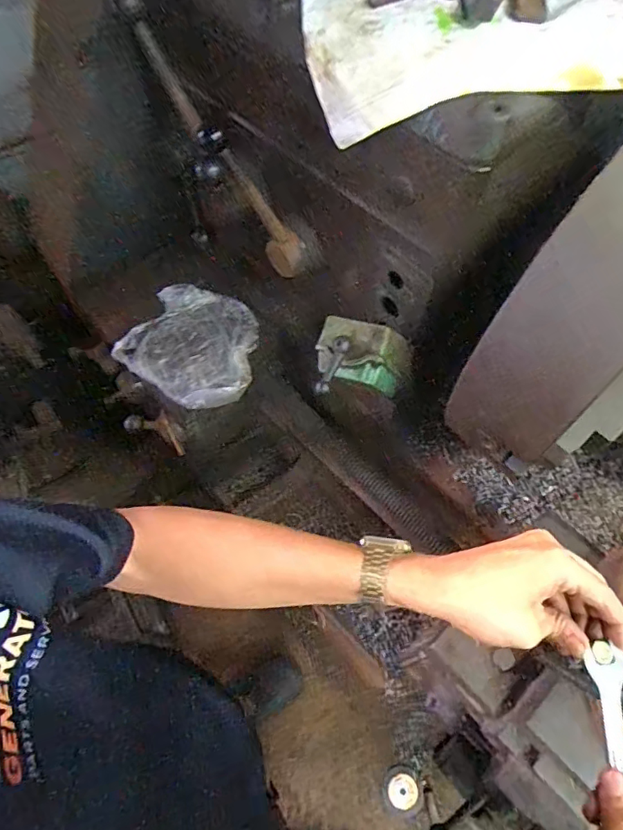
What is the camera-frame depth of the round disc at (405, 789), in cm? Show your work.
Edges: (403, 765), (403, 815)
Physical size across the line of sight ≈ 11.7 cm
Apparent size = 815 - 765 = 50 px
Focal length ≈ 520 px
Distance from the camera = focal length * physical size / apparent size = 520 * 11.7 / 50 = 121.7 cm
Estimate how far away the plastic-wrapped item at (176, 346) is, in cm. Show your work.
Edges: (132, 328), (237, 401)
Physical size across the line of sight ≈ 21.5 cm
Apparent size = sqrt((237 - 132)^2 + (401 - 328)^2) = 128 px
Distance from the camera = focal length * physical size / apparent size = 520 * 21.5 / 128 = 87.3 cm
